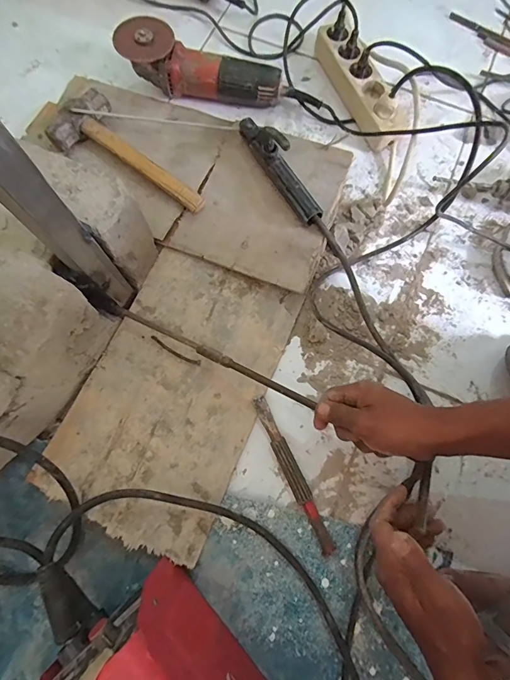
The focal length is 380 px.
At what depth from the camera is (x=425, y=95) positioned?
672 mm

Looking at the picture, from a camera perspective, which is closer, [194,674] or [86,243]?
[194,674]

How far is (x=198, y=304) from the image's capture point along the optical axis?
55.7cm

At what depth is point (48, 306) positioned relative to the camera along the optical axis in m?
0.397

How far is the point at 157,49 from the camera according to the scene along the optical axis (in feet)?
1.973

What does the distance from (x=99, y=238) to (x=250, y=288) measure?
0.221 m

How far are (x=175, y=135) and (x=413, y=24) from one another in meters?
0.533

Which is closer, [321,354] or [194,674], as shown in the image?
[194,674]

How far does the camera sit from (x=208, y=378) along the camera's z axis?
1.735 feet

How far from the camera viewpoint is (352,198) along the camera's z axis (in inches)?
24.44

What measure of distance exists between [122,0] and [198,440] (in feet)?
2.747

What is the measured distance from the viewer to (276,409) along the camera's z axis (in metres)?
0.524

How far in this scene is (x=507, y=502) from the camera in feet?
1.633

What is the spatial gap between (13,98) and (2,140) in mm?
552

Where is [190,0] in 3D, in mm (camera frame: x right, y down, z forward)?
(-122, -639, 716)

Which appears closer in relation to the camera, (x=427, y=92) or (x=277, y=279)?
(x=277, y=279)

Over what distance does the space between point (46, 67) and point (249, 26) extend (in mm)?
384

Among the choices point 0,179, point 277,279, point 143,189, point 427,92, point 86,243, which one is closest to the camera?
point 0,179

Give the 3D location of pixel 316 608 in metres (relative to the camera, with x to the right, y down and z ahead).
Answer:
(0.074, 0.322, 0.455)

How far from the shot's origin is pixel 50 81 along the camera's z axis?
682mm

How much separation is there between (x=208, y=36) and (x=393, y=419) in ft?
2.518

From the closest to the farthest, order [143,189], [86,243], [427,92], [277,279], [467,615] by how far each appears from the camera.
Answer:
[467,615] → [86,243] → [277,279] → [143,189] → [427,92]

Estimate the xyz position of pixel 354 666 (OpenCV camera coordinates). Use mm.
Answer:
(112, 367, 427)
